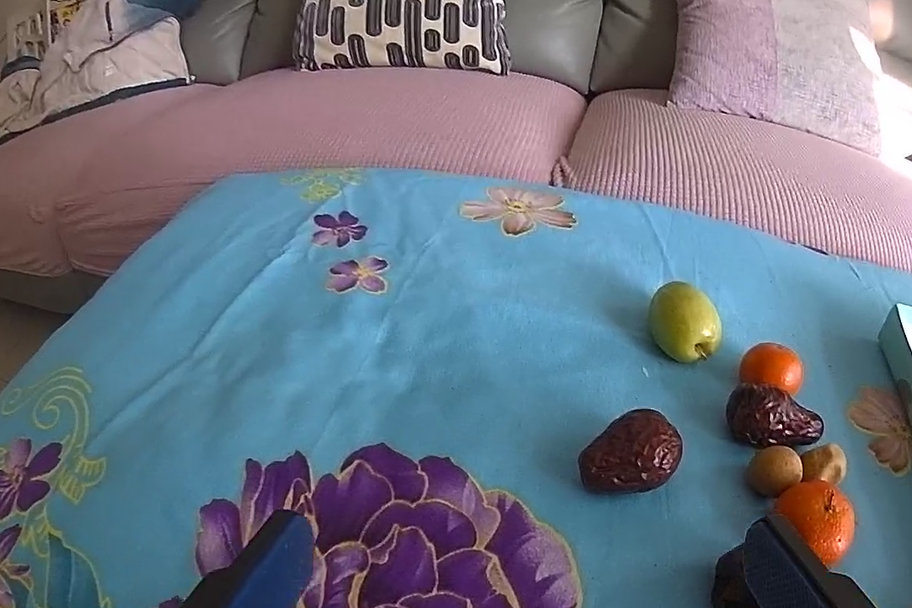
To place the wrinkled date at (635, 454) at the lilac cushion at (775, 47), the robot would have to move it horizontally to the right in the image.
Along the image's vertical axis, the lilac cushion at (775, 47) is displaced from the wrinkled date in this direction: up.
the wrinkled date is the destination; in depth from the camera, the lilac cushion at (775, 47) goes closer
